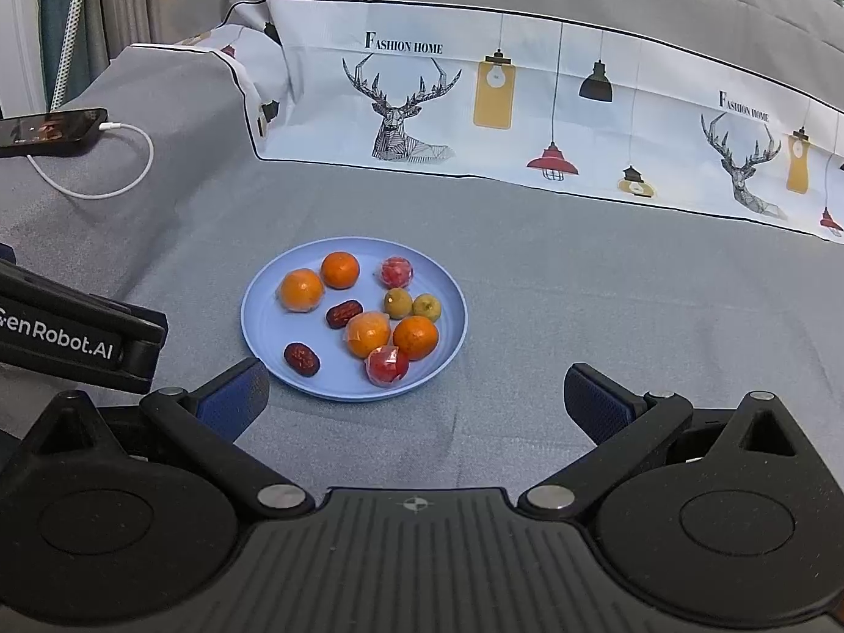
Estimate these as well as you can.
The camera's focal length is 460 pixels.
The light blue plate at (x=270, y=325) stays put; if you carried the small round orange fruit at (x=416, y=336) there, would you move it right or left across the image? Left.
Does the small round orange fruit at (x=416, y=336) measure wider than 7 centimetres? No.
